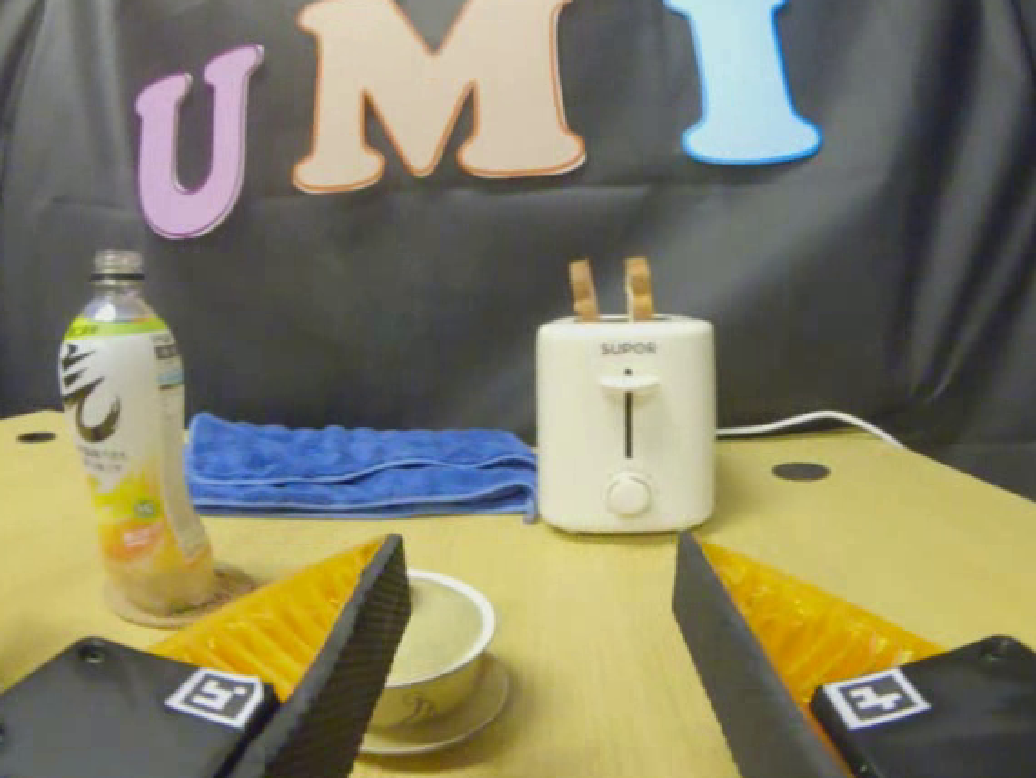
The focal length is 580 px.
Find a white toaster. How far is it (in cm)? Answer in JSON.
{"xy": [624, 366], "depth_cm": 41.5}
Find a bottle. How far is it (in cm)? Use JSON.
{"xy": [115, 366], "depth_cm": 22.9}
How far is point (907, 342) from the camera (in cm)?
69.6
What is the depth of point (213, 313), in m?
0.779
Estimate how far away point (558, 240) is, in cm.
74.6
